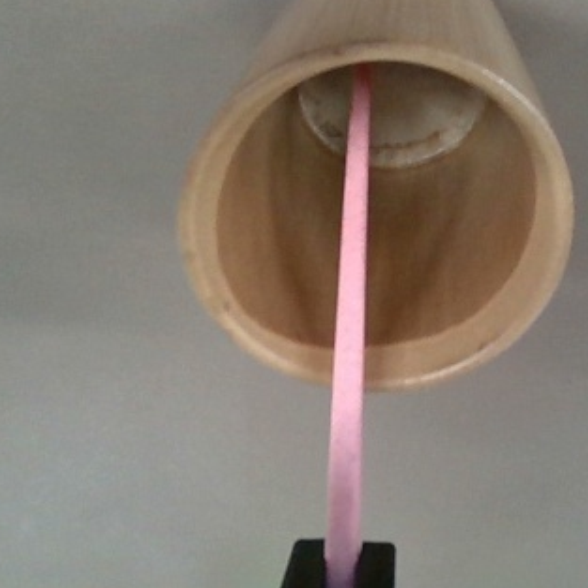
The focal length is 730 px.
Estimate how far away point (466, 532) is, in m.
0.391
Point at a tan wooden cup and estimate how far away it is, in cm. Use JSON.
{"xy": [472, 207], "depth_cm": 20.3}
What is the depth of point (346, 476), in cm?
15.5
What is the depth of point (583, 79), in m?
0.253
